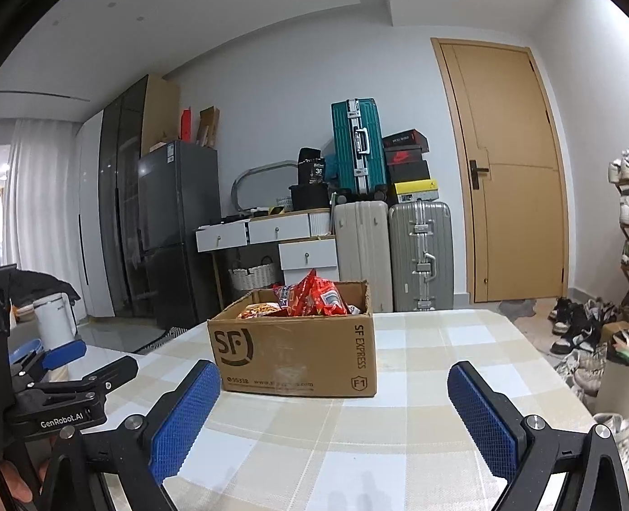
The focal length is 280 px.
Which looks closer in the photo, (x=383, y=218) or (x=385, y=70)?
(x=383, y=218)

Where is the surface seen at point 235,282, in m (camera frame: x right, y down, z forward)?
(-0.621, 0.202, 2.100)

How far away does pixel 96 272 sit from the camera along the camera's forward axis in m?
2.69

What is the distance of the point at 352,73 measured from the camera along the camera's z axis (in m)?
2.08

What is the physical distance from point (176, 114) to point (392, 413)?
3.39m

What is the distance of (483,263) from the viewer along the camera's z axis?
1.95m

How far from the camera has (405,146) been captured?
178.6 cm

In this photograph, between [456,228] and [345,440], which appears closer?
[345,440]

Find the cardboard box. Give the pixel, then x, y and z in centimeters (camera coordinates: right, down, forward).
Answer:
(294, 349), at (-2.5, 11.2, 31.9)

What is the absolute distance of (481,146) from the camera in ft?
6.11

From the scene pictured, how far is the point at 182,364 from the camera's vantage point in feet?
1.50

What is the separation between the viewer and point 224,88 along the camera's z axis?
2471 millimetres

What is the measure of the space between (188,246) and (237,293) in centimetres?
58.9

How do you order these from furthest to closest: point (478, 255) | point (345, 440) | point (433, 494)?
point (478, 255)
point (345, 440)
point (433, 494)

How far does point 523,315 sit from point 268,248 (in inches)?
78.65

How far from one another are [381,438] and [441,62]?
2.72 metres

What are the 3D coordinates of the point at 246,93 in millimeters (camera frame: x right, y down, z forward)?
(-697, -1640, 2401)

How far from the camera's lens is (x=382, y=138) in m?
1.84
